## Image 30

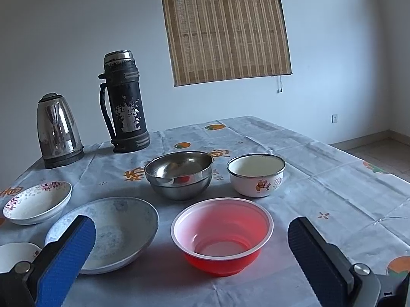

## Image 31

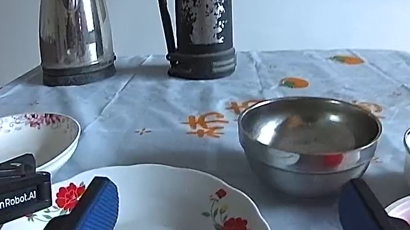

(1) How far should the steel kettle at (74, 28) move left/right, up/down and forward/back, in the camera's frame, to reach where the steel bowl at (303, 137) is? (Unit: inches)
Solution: 14.6 inches to the right, 6.4 inches down, 12.0 inches back
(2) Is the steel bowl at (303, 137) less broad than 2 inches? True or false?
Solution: false
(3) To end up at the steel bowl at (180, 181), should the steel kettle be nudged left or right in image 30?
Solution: right
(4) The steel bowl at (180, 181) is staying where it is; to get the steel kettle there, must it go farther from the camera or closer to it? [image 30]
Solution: closer
